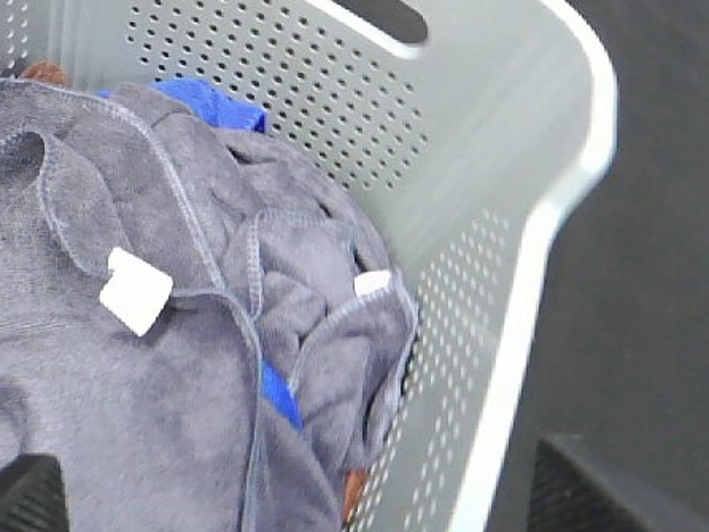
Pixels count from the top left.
L/R offset to the grey perforated basket seen at (531,154) from the tips? Probably 10.9 cm to the right.
How far off are the gripper fingertips from the grey-purple towel seen at (104,380)? My estimate: 20.0 cm.
How far past the fingertips, in the pointing direction, is the grey perforated basket seen at (531,154)? The grey perforated basket seen at (531,154) is 24.2 cm ahead.
